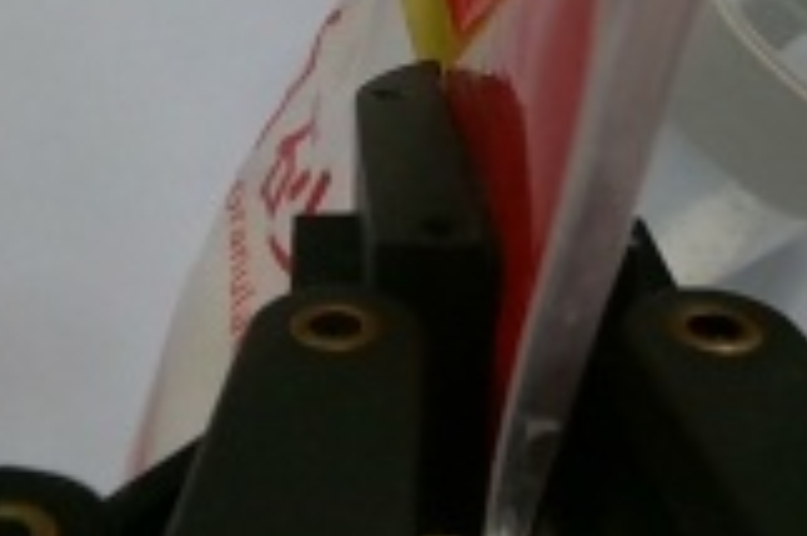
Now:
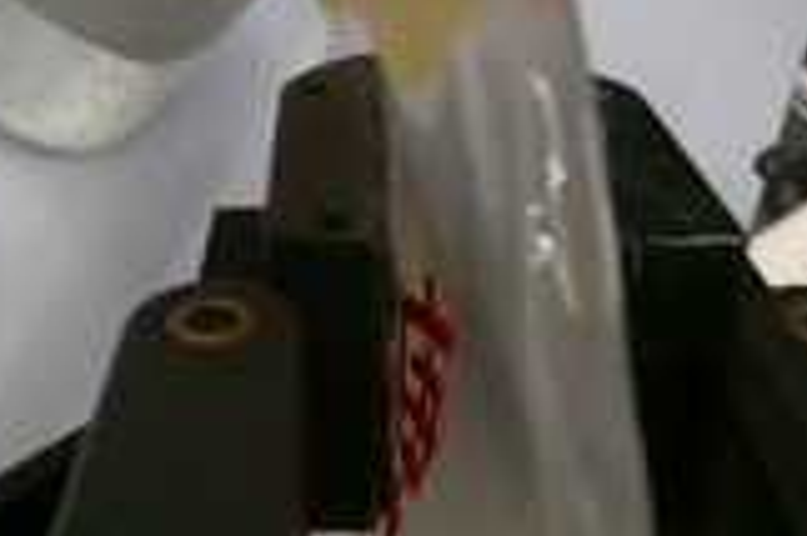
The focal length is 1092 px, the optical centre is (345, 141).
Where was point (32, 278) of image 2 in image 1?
hidden
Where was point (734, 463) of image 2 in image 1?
on the gripper
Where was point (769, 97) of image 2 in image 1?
out of view
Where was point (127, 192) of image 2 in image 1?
hidden
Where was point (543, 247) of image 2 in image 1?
moved
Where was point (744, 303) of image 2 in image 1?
on the gripper
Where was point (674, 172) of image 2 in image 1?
on the gripper
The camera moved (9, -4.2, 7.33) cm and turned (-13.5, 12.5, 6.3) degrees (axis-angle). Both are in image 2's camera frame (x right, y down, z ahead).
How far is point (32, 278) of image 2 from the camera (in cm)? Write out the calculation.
In image 1: hidden, so can't triangulate
Estimated depth ≈ 26.2 cm
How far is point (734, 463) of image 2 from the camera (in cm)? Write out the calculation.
In image 1: it moves with the camera, so can't triangulate
Estimated depth ≈ 7.7 cm
